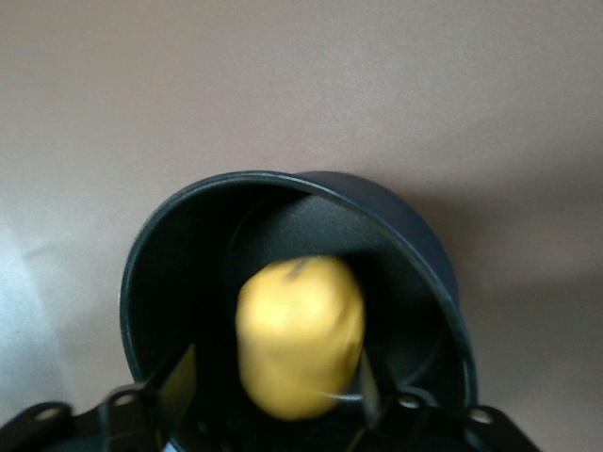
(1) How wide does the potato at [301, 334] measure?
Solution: around 64 mm
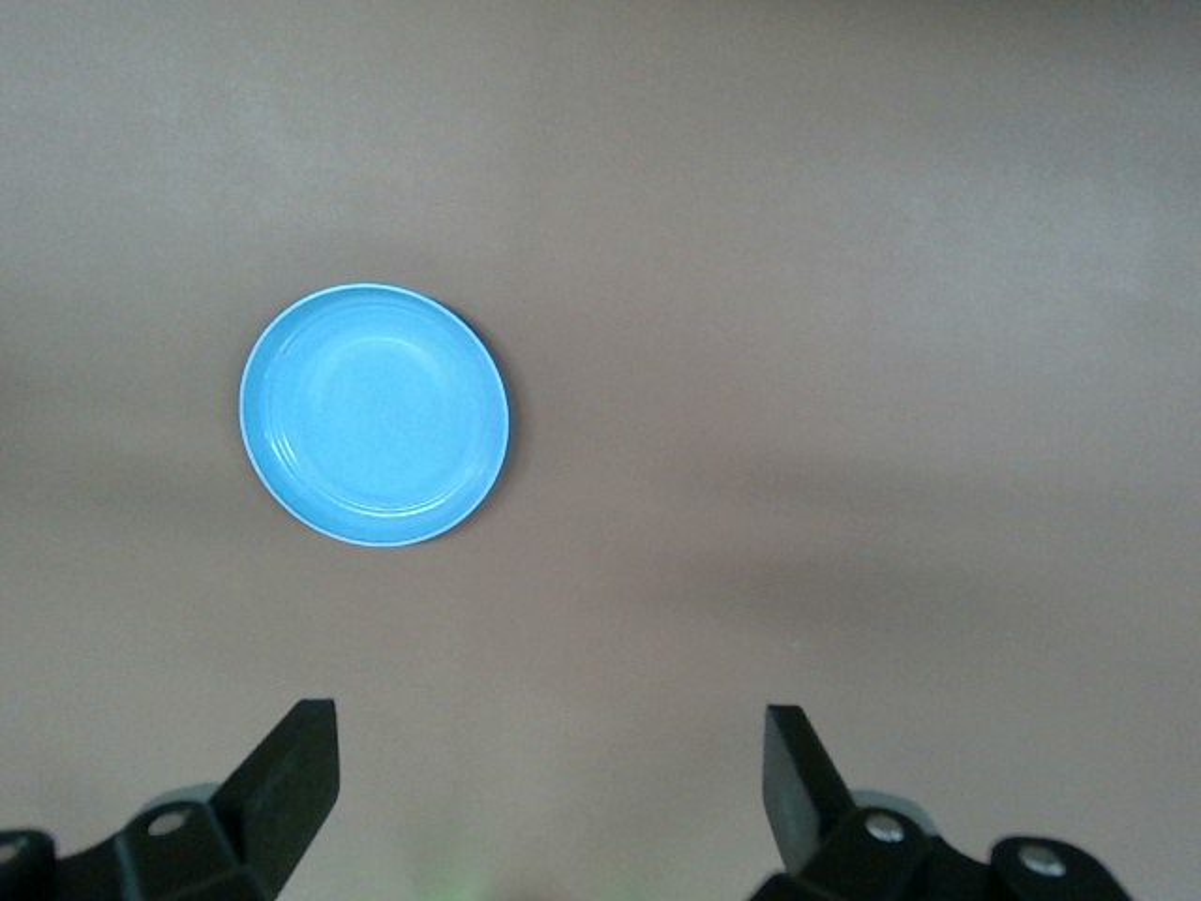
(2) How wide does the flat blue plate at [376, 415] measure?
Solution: around 201 mm
